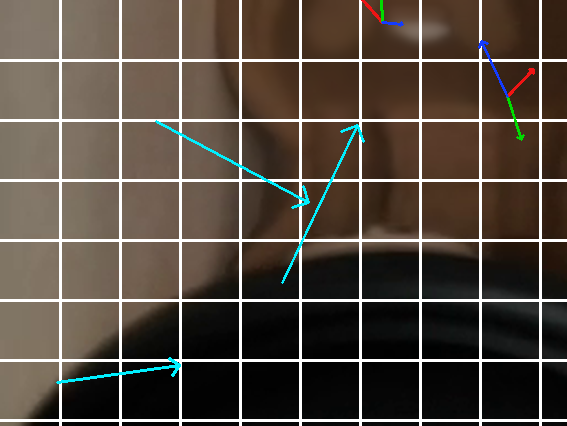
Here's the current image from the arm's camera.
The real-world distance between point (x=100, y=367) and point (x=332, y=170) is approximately 18 cm.
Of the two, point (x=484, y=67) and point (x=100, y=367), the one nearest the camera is point (x=100, y=367).
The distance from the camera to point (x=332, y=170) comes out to 27 cm.
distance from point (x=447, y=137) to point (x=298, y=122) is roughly 4 cm
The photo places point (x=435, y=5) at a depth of 28 cm.
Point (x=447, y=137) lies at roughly 27 cm from the camera.
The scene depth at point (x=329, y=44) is 28 cm.
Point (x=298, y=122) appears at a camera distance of 27 cm.
